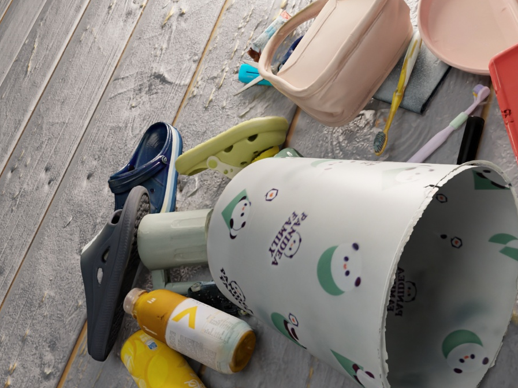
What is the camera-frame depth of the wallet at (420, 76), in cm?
71.0
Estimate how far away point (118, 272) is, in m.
0.739
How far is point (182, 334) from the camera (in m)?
0.659
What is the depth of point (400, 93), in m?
0.677
